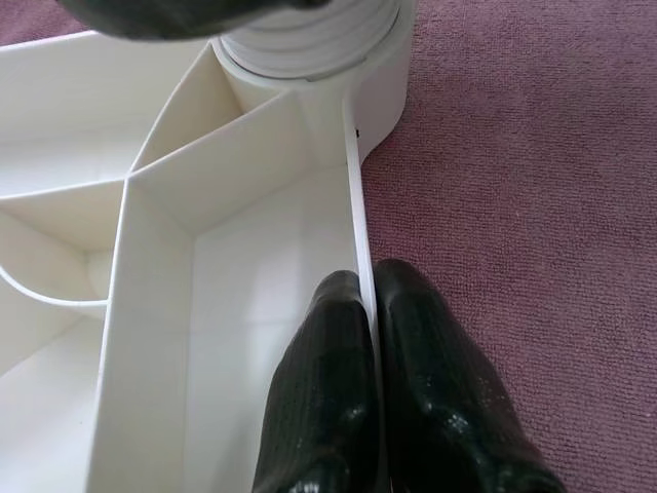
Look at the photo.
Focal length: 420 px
**Question:** distance from camera to the spot at (504, 224)? Reply in plain English.
**Answer:** The estimated depth of the spot at (504, 224) from the camera is 0.125 metres.

**Question:** What is the depth value of the spot at (424, 229)? Reply in plain English.
**Answer:** Seen from the camera, the spot at (424, 229) lies at a depth of 0.129 metres.

**Question:** Answer this for the image: the spot at (379, 105) closer to the camera than the spot at (549, 36)?
**Answer:** yes

**Question:** The spot at (194, 195) is less than 0.07 metres from camera, true?
**Answer:** no

**Question:** Could you check if the spot at (641, 212) is closer to the camera than 0.066 metres?
**Answer:** no

**Question:** Give me the depth of the spot at (473, 325). Reply in plain English.
**Answer:** The spot at (473, 325) sits 0.115 metres from the camera.

**Question:** The spot at (473, 325) and the spot at (549, 36): distance? Reply in plain English.
**Answer:** Between the spot at (473, 325) and the spot at (549, 36), the distance is 0.112 metres.

